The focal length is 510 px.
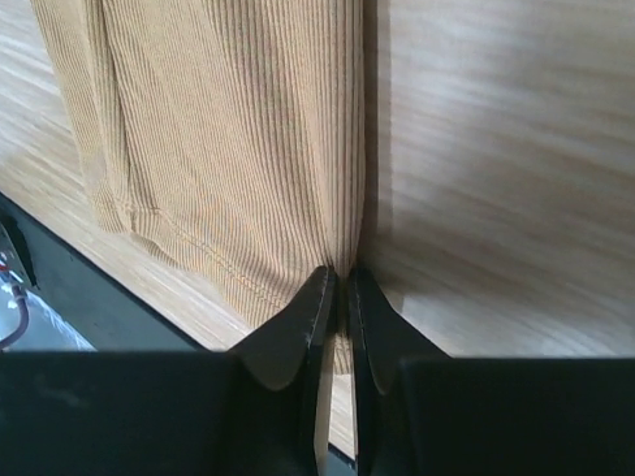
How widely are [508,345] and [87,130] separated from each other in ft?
0.583

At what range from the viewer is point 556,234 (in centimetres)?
10.1

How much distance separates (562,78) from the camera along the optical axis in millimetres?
85

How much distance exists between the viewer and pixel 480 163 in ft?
0.343

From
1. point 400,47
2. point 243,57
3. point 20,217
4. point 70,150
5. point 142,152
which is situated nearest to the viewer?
point 400,47

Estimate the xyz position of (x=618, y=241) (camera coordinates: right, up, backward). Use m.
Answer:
(0.057, -0.001, -0.093)

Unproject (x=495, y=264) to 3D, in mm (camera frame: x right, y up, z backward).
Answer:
(41, -6, -116)

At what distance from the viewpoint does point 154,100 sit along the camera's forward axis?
6.70 inches

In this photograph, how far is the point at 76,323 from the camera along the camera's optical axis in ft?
1.377

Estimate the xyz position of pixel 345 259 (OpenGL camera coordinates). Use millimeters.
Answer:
(8, -6, -139)

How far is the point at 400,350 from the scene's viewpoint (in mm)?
83

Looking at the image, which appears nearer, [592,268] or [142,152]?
[592,268]

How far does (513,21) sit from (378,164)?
0.048m

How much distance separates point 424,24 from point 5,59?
0.241 meters

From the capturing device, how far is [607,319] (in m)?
0.103

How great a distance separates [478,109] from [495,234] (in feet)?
0.095

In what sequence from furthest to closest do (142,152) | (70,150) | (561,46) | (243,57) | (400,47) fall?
(70,150) → (142,152) → (243,57) → (400,47) → (561,46)

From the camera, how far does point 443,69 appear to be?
0.099m

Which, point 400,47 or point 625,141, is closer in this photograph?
point 625,141

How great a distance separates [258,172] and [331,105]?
3.7 centimetres

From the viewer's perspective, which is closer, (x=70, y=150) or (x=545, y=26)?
(x=545, y=26)

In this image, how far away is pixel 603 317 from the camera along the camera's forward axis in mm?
103
